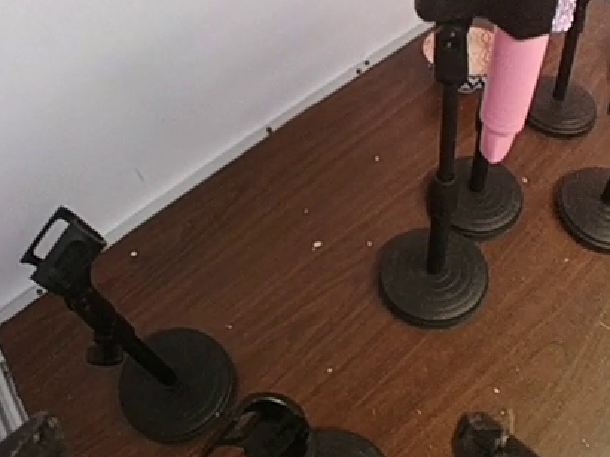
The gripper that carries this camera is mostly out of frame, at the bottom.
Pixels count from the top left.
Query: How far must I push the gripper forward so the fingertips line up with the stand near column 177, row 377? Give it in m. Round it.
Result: About 0.26 m
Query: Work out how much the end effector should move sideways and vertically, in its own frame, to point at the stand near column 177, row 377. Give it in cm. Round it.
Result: Left: 8 cm, then down: 25 cm
